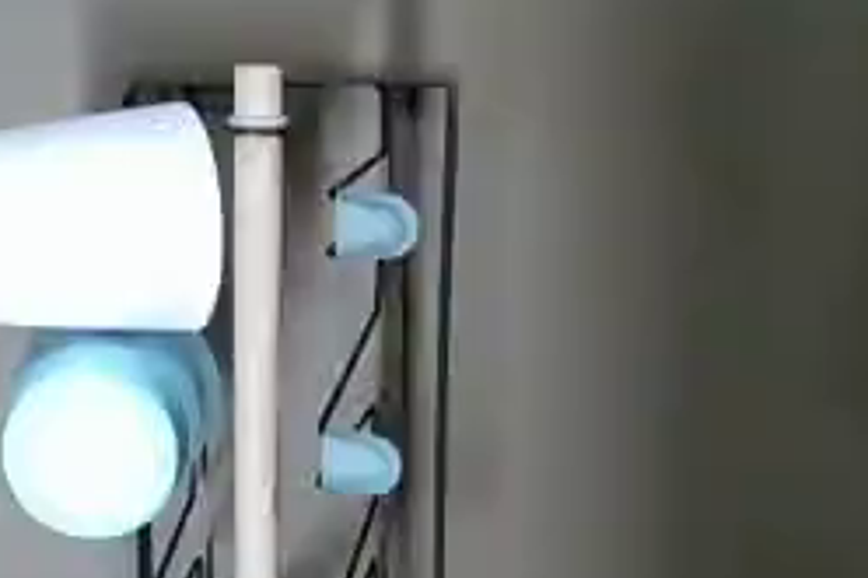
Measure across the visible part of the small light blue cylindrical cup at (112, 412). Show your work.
Real size ≈ 6.5 cm
Endpoints: (112, 334), (112, 537)
Size in pixels = 537 - 334 = 203 px
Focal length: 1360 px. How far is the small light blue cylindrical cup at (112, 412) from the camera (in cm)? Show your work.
Depth = focal length × real size / size in pixels = 1360 × 6.5 / 203 = 43.5 cm
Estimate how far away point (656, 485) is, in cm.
57.9
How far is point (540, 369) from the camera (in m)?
0.573
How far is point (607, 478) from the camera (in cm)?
58.0
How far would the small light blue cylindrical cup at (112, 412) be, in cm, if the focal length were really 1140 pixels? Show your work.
Depth = focal length × real size / size in pixels = 1140 × 6.5 / 203 = 36.5 cm
